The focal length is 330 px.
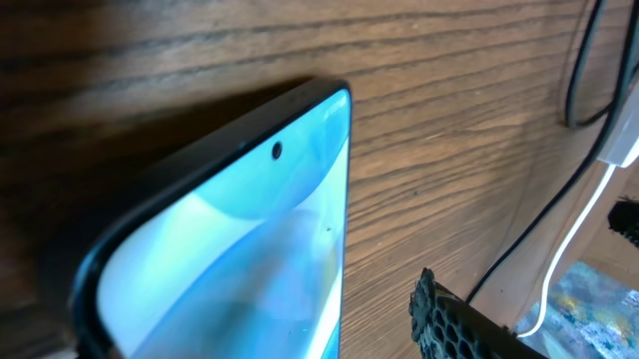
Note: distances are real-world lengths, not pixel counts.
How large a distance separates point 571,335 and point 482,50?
3.161 ft

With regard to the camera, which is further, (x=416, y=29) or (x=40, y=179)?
(x=416, y=29)

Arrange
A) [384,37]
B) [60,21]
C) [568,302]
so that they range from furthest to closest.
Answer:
[568,302] → [384,37] → [60,21]

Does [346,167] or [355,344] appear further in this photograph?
[355,344]

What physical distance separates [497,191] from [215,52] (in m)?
0.202

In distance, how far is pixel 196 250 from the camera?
0.063 m

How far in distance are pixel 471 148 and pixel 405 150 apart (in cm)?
5.5

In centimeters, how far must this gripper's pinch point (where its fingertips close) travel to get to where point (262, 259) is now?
2.6

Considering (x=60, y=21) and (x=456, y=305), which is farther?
(x=456, y=305)

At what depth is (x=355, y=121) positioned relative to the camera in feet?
0.339

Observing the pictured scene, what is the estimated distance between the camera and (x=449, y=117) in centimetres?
13.6

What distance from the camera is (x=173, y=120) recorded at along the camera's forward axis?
6.9 cm

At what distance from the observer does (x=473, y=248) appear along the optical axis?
9.14 inches

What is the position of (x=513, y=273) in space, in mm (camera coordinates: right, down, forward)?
(216, 105, 360)

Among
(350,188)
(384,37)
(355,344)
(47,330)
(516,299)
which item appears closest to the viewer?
(47,330)

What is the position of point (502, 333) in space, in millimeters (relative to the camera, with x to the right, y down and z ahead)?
(36, 31, 64)

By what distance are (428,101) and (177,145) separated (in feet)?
0.298

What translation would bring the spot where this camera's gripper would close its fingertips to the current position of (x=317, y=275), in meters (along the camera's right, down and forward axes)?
(0.000, -0.003, 0.009)

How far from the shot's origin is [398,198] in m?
0.140

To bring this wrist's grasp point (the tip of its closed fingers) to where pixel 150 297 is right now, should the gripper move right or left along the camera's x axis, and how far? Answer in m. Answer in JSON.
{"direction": "left", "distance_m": 0.029}

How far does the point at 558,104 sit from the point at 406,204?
146 mm

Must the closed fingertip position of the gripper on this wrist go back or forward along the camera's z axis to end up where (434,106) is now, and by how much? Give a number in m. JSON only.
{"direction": "forward", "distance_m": 0.030}

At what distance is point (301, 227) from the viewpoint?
89mm

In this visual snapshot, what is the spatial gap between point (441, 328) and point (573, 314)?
95.3 centimetres

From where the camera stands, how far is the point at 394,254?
6.34 inches

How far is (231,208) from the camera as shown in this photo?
0.066m

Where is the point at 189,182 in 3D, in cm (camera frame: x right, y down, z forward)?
(-2.4, 0.1, 6.0)
